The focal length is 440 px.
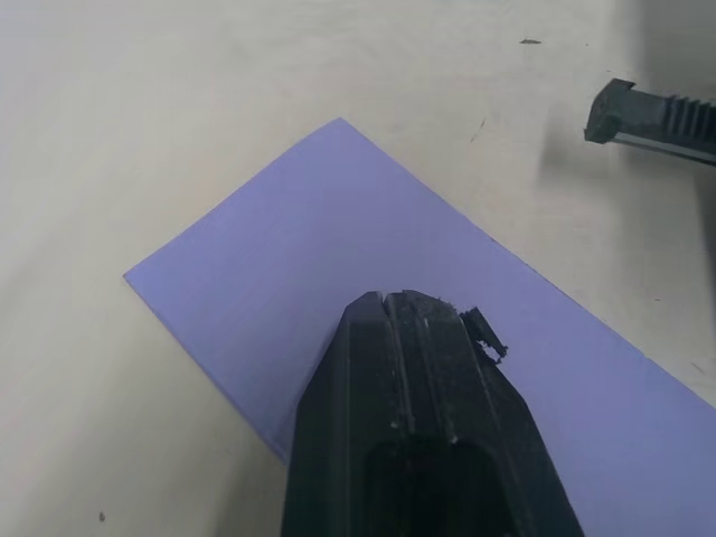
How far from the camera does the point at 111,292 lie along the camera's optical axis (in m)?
0.101

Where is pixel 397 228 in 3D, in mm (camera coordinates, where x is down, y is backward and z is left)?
(-10, -112, -10)

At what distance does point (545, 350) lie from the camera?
0.320 feet

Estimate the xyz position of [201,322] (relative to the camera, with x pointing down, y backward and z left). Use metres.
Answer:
(0.012, -0.096, 0.034)

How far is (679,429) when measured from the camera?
8.9 centimetres

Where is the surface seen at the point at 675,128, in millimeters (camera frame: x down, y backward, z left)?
(-33, -101, -74)

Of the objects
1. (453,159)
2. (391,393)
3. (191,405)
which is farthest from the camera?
(453,159)

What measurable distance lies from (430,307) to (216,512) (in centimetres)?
5.5

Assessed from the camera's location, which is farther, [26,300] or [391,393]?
[26,300]

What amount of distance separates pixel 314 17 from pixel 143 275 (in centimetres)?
10.6

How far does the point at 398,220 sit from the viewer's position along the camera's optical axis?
4.46 inches

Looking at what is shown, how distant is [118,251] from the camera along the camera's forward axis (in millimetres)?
105

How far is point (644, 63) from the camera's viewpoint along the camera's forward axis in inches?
5.62

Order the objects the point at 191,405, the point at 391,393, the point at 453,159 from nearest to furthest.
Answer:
the point at 391,393, the point at 191,405, the point at 453,159

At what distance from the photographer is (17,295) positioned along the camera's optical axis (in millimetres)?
101

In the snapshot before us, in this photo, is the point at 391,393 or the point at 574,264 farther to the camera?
the point at 574,264

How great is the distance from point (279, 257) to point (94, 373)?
1.83 inches

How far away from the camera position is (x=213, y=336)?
0.095 meters

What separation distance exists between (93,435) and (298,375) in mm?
43

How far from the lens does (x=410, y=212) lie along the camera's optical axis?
115 millimetres

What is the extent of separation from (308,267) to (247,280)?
0.014 meters

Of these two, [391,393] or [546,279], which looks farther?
[546,279]
